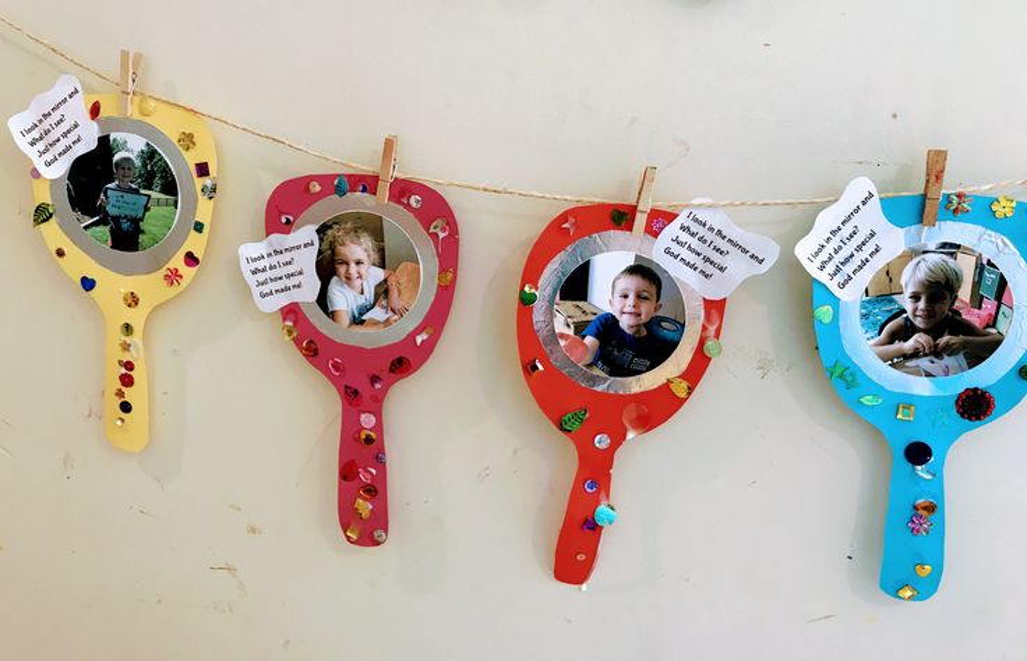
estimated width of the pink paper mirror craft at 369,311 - 12.5 cm
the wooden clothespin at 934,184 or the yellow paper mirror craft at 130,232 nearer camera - the wooden clothespin
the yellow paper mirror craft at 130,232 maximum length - 28.2 cm
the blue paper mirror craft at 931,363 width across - 15.0 cm
